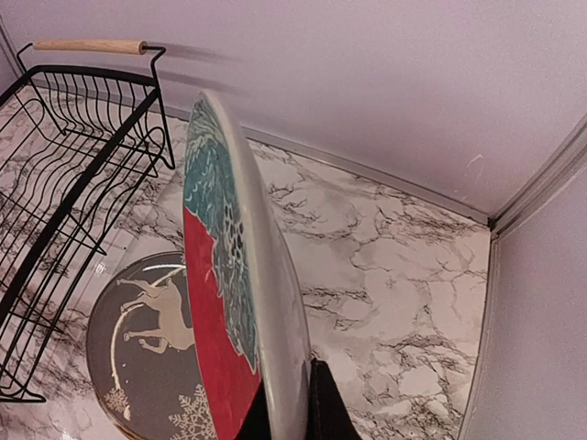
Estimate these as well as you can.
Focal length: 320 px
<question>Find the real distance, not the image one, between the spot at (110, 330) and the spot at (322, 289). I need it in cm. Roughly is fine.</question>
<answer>About 25 cm</answer>
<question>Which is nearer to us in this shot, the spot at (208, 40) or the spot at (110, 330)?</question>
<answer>The spot at (110, 330)</answer>
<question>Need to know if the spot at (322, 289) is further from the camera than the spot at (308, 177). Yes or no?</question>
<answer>No</answer>
